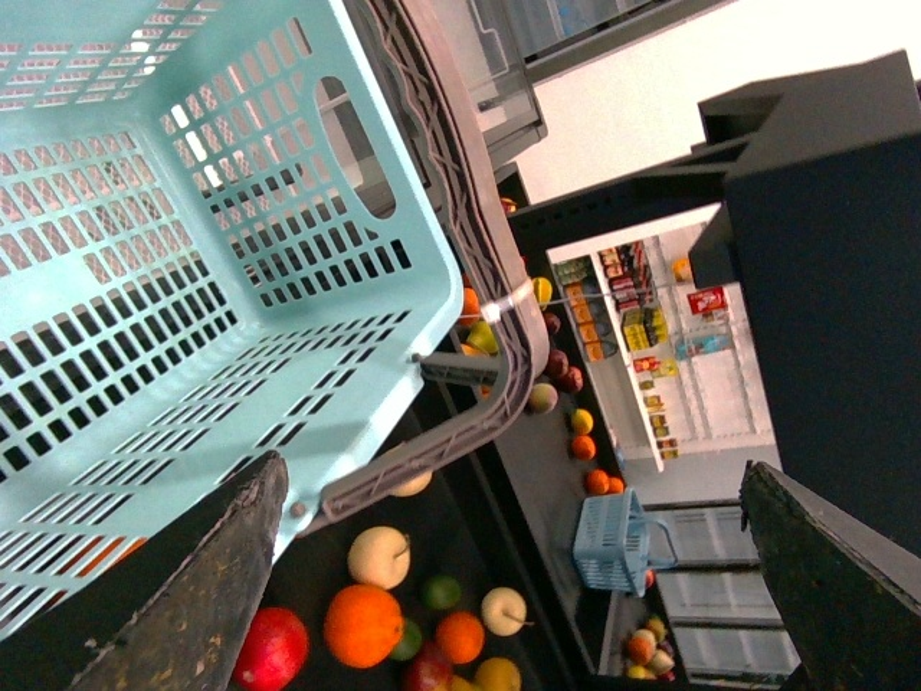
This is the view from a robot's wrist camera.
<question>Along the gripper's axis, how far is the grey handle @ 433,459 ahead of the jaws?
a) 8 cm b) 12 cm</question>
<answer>b</answer>
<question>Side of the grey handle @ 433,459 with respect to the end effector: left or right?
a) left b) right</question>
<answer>a</answer>
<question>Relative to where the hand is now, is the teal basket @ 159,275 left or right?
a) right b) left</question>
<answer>b</answer>
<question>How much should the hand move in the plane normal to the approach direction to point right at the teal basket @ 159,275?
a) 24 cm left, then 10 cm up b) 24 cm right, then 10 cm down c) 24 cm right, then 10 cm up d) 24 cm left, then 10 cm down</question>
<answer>d</answer>
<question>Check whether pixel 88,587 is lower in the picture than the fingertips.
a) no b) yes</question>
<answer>b</answer>
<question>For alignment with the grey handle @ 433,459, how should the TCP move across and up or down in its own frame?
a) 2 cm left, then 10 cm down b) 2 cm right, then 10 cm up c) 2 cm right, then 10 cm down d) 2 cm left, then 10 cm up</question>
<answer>a</answer>
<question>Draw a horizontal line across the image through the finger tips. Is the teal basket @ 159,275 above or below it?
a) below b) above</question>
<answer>b</answer>
